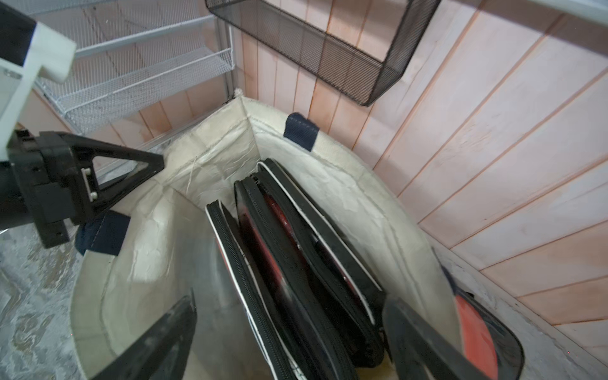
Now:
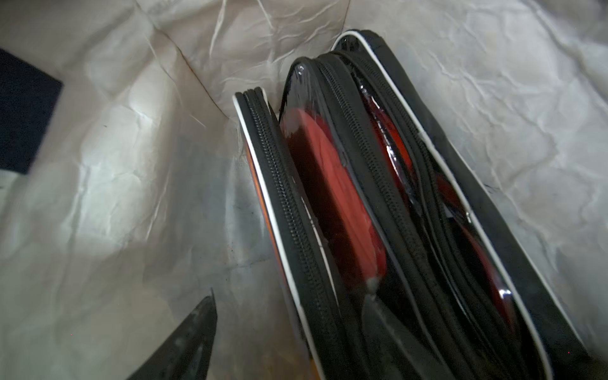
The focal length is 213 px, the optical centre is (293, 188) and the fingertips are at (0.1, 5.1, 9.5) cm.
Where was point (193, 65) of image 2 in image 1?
[181, 192]
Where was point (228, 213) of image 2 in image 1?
[212, 274]
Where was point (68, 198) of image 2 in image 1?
[129, 266]
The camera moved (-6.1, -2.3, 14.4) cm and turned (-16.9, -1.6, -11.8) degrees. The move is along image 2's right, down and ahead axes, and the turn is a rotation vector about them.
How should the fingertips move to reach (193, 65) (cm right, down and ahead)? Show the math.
In image 1: (181, 192)
Lens distortion: small, but non-square pixels can throw off triangulation
Depth ≈ 12.3 cm
Right of the camera ≈ -5.8 cm
Down from the camera ≈ -6.6 cm
Offset = (right, down, depth) − fingertips = (-5.8, -6.6, 12.3) − (0.1, 5.1, 9.5) = (-5.9, -11.7, 2.8) cm
Would the fingertips close on that exact spot? no
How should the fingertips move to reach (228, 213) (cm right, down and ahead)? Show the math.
In image 1: (212, 274)
Lens distortion: small, but non-square pixels can throw off triangulation
Depth ≈ 22.1 cm
Right of the camera = (x − centre x) × depth ÷ focal length = (228 − 293) × 22.1 ÷ 213 = -6.7 cm
Down from the camera = (y − centre y) × depth ÷ focal length = (213 − 188) × 22.1 ÷ 213 = 2.6 cm
Offset = (right, down, depth) − fingertips = (-6.7, 2.6, 22.1) − (0.1, 5.1, 9.5) = (-6.8, -2.5, 12.6) cm
Would the fingertips close on that exact spot? no
